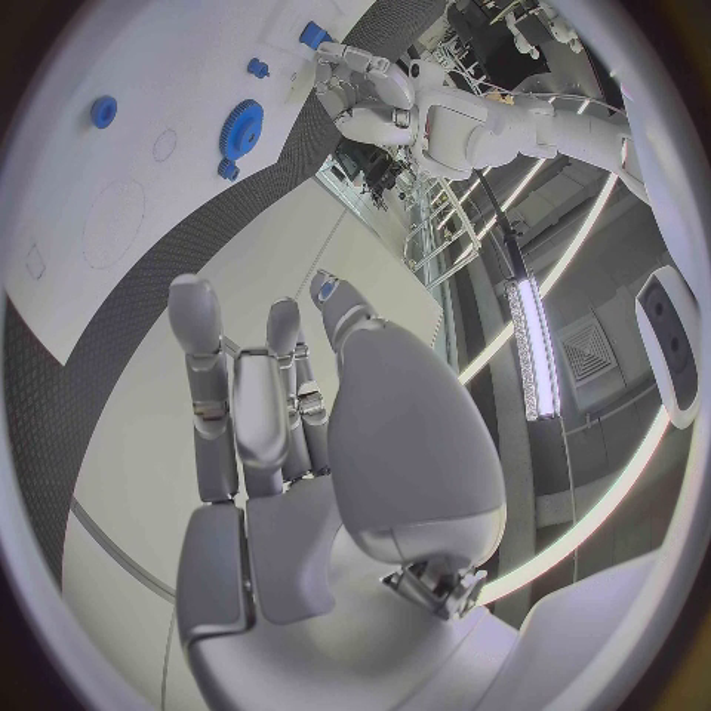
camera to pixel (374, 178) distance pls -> From where the picture was taken, pixel (374, 178) is about 4.5 feet away.
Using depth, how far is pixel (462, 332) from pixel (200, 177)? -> As the crow flies, pixel (462, 332) to pixel (200, 177) is 8.1 feet.
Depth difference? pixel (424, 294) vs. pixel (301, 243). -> Depth-wise, pixel (424, 294) exceeds pixel (301, 243) by 0.8 feet.
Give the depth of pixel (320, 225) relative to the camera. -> Looking through the camera, pixel (320, 225) is about 3.2 feet away.
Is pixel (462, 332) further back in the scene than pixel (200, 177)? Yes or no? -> yes
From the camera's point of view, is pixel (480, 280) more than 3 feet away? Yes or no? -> yes
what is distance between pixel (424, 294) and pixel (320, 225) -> The 3D distance between pixel (424, 294) and pixel (320, 225) comes to 2.3 feet.
